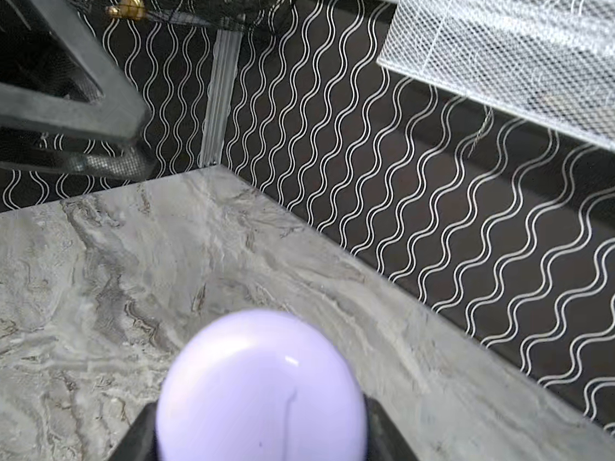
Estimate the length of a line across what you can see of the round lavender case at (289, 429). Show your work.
Physical span ≈ 4.6 cm
Edge pixels: (156, 429), (366, 429)
Span in the image = 366 - 156 = 210 px
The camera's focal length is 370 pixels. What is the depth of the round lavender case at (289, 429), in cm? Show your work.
Depth = focal length × physical span / span in the image = 370 × 4.6 / 210 = 8.1 cm
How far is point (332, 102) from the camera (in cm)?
67.5
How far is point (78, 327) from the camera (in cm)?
41.3
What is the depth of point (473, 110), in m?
0.528
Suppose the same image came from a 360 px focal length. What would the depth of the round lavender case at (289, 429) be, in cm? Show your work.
Depth = focal length × physical span / span in the image = 360 × 4.6 / 210 = 7.9 cm
